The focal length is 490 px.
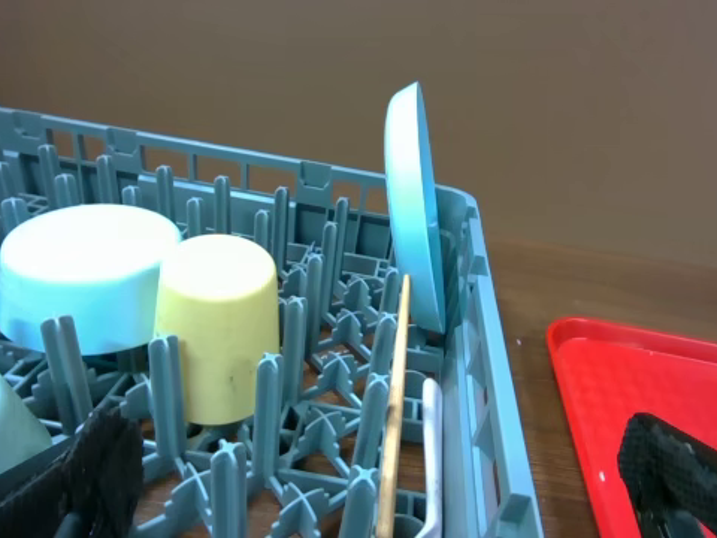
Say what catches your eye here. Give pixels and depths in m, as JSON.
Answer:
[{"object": "white fork", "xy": [429, 449], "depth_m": 0.280}]

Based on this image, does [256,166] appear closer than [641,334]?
No

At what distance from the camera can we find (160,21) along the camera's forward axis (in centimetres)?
54.6

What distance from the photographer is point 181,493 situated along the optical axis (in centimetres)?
23.1

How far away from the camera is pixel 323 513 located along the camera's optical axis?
0.249m

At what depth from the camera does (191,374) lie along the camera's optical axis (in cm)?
25.1

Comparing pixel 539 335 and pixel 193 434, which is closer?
pixel 193 434

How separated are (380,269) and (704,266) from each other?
0.457 meters

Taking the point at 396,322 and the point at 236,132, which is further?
the point at 236,132

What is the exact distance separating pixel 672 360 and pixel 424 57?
0.394 m

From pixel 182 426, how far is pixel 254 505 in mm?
56

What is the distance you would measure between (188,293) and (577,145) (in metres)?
0.492

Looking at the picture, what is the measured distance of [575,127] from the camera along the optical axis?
0.547m

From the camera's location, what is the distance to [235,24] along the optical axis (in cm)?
53.8

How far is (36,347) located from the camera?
0.276 meters

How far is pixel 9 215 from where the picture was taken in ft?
1.345

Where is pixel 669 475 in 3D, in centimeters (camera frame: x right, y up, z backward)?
(5.1, -3.4, -7.7)

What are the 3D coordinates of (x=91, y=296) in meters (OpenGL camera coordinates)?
(-0.143, -0.015, -0.267)
